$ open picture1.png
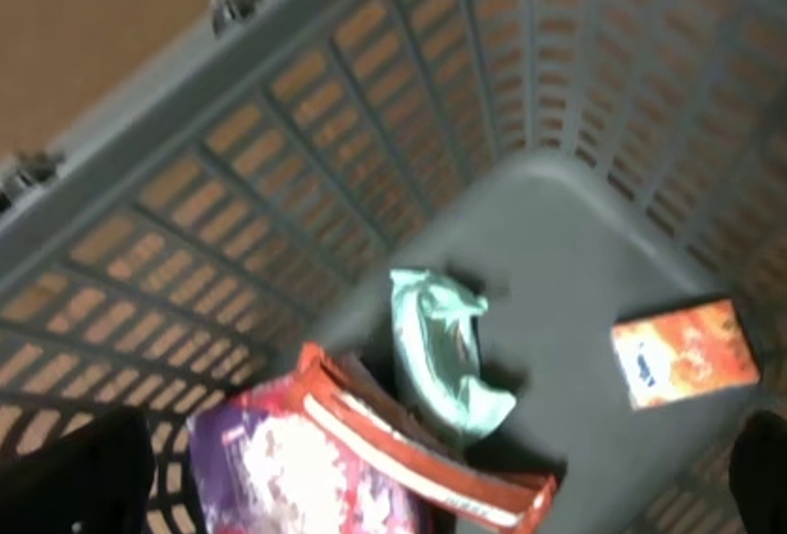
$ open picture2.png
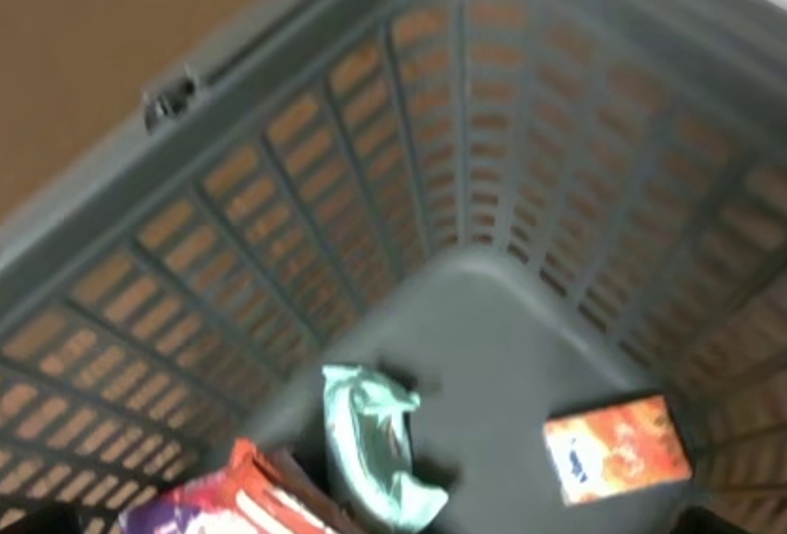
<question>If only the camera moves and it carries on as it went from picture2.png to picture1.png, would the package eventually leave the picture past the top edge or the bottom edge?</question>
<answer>the top edge</answer>
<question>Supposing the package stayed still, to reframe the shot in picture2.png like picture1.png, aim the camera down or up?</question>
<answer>down</answer>
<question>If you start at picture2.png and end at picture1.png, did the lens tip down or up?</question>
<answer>down</answer>
